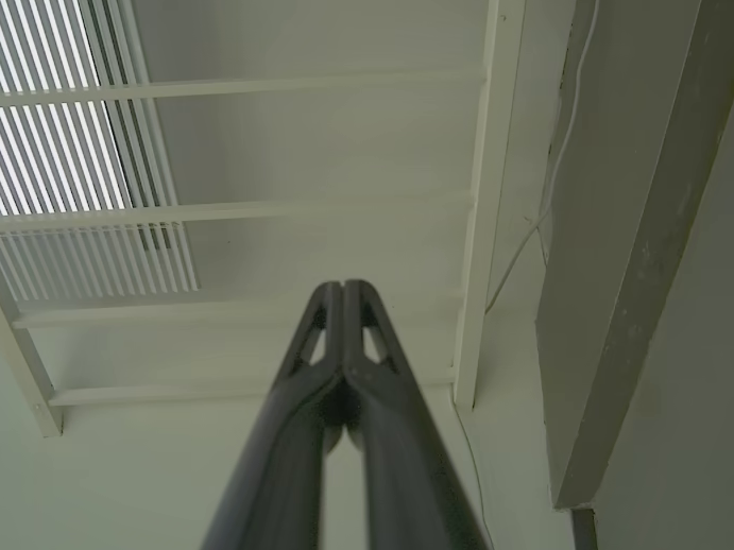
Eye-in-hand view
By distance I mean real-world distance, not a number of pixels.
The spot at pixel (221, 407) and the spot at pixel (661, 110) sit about 94 cm from each other.
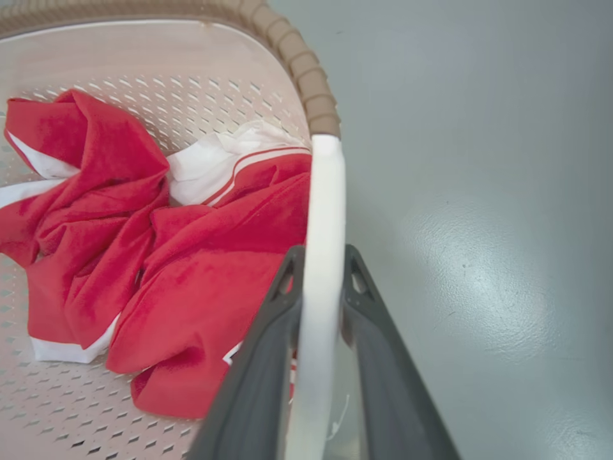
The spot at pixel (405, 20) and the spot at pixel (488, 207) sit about 23 cm from each other.
